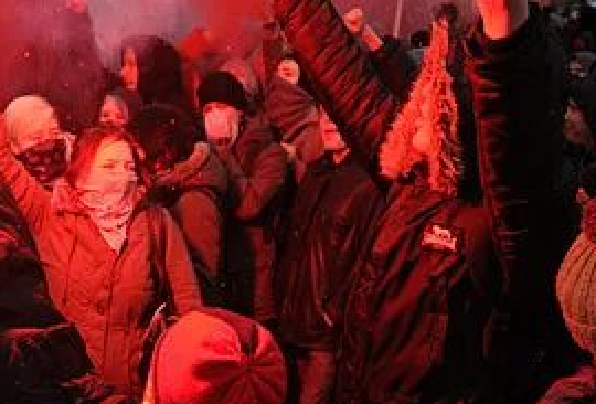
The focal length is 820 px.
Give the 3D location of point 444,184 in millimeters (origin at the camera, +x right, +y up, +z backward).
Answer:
(474, 58, -2690)

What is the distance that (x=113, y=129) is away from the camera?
357 cm

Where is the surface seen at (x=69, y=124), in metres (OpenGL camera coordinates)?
(-2.19, 0.74, -7.77)

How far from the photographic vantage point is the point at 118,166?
3.44 m

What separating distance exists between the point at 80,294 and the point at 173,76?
190 inches

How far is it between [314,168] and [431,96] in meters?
1.88

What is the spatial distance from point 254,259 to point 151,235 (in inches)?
60.1

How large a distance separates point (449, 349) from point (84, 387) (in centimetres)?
134

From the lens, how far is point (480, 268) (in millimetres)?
2641

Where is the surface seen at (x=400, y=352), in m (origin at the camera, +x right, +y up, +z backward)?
(0.35, -0.51, -2.84)

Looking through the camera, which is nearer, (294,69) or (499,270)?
(499,270)

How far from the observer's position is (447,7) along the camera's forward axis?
183 inches

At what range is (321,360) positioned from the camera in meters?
4.41

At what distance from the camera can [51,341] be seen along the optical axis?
1.87 meters

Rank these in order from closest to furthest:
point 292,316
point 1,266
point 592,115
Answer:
point 1,266 → point 292,316 → point 592,115

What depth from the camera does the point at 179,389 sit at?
1557 mm

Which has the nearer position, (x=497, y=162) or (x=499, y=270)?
(x=497, y=162)

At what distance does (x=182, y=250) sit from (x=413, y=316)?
1297 mm

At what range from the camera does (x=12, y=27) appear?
27.7 ft

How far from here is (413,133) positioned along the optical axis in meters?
2.76

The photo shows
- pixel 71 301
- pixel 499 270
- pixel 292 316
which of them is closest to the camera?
pixel 499 270

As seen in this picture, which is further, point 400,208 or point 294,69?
point 294,69

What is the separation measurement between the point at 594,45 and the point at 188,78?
19.1 ft
